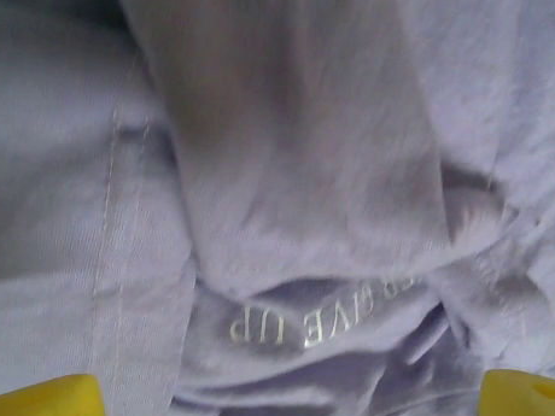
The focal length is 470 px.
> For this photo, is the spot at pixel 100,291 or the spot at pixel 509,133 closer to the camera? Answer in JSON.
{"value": "spot at pixel 100,291"}
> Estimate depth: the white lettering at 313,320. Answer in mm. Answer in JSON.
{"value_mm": 165}
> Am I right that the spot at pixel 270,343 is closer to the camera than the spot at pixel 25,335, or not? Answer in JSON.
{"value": false}
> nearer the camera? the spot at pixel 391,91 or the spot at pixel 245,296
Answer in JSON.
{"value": "spot at pixel 391,91"}
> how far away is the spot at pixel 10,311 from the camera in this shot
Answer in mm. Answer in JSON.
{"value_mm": 127}
